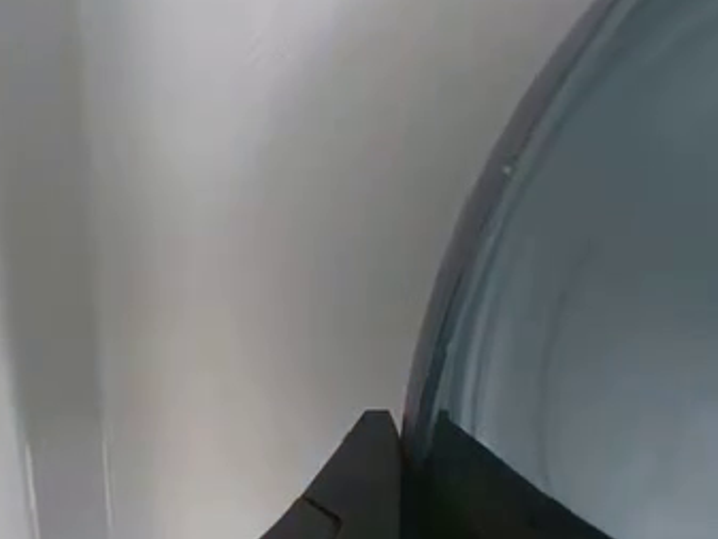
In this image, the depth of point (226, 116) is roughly 5.3 inches.
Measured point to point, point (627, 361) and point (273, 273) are 2.8 inches apart.
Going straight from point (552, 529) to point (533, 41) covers 4.4 inches.
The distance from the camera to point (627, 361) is 5.1 inches.
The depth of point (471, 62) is 5.8 inches.
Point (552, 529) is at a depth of 2.6 inches.
